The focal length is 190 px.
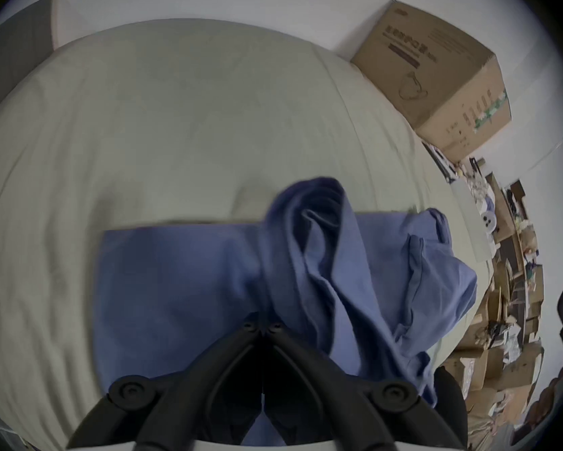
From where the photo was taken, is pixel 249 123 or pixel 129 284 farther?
pixel 249 123

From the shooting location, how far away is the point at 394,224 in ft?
0.670

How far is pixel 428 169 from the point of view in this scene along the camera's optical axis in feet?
1.299

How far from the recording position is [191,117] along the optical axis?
0.161m

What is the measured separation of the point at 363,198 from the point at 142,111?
262 millimetres

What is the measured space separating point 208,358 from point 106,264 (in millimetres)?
90

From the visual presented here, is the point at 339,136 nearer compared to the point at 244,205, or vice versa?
the point at 244,205

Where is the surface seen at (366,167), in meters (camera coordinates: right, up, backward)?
(0.117, 0.079, -0.240)

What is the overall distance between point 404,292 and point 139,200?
0.255 metres

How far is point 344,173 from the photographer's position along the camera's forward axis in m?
0.212

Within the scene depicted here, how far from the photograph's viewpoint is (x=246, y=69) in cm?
24.5

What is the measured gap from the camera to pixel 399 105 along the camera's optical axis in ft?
1.859

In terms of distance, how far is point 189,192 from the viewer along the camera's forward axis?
13.1 centimetres

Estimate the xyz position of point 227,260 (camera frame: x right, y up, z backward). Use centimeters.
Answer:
(-3.2, -2.1, -10.9)

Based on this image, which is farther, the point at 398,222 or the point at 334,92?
the point at 334,92

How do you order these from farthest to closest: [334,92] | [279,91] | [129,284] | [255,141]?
[334,92] → [279,91] → [255,141] → [129,284]

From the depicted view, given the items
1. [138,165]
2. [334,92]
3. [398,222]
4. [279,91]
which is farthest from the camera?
[334,92]

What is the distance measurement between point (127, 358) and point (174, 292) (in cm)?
5.8

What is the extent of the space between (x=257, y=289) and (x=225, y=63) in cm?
34.2

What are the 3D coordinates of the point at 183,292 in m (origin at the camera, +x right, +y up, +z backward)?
(-0.058, -0.040, -0.099)

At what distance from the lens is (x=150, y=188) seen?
0.120m

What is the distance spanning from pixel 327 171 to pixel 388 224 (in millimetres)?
93

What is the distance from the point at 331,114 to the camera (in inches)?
10.56
